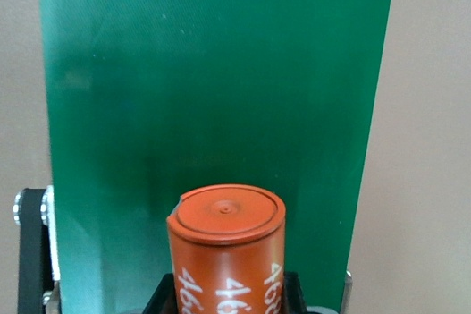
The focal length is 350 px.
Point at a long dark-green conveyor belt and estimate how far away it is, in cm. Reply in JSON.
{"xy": [214, 77], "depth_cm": 15.3}
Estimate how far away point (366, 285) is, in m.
0.30
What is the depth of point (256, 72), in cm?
15.7
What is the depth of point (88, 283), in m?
0.17
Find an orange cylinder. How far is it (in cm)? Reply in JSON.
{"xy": [228, 272], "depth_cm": 11.5}
